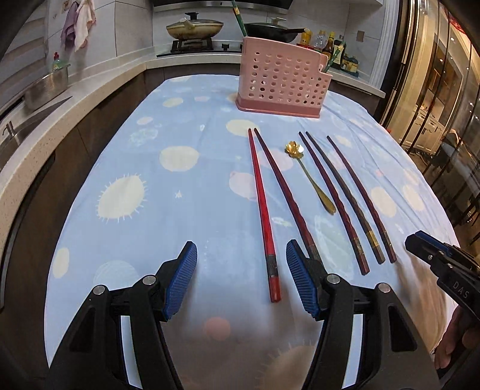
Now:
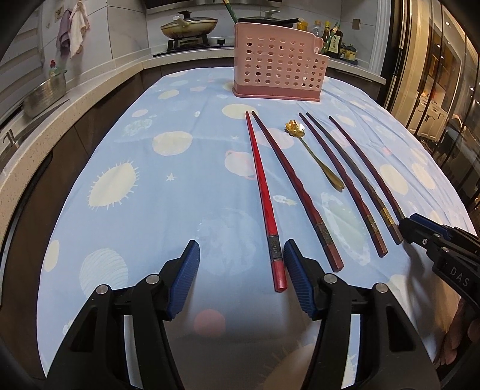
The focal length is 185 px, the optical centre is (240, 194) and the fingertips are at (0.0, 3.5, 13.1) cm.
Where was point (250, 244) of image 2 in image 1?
[251, 261]
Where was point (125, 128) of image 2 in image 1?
[131, 136]
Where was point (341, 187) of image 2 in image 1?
[333, 211]
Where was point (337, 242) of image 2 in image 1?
[325, 261]
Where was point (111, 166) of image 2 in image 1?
[118, 176]
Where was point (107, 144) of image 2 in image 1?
[112, 151]
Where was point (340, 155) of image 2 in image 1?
[334, 178]
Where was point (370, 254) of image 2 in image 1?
[354, 272]
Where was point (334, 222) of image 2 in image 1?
[324, 243]
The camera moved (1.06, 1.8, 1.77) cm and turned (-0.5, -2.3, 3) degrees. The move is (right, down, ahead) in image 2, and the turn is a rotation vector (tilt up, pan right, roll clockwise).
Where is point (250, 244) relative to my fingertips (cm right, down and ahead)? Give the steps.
Match in image 1: (251, 261)
Lens distortion: too large to triangulate
Estimated depth ≈ 12.7 cm
Right of the camera = (x - centre x) * depth / focal length = (250 - 240) * 12.7 / 185 = 0.7 cm
Down from the camera = (y - centre y) * depth / focal length = (244 - 194) * 12.7 / 185 = 3.4 cm
Offset = (right, down, depth) - fingertips = (0.7, 3.4, 12.7) - (0.0, 3.5, 13.1) = (0.7, -0.1, -0.4) cm
Would the fingertips close on that exact spot? yes
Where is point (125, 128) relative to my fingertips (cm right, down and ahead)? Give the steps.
Match in image 1: (131, 136)
Lens distortion: too large to triangulate
Estimated depth ≈ 23.4 cm
Right of the camera ≈ -17.8 cm
Down from the camera ≈ -10.3 cm
Offset = (right, down, depth) - fingertips = (-17.8, -10.3, 23.4) - (0.0, 3.5, 13.1) = (-17.8, -13.8, 10.3) cm
Would the fingertips close on that exact spot? no
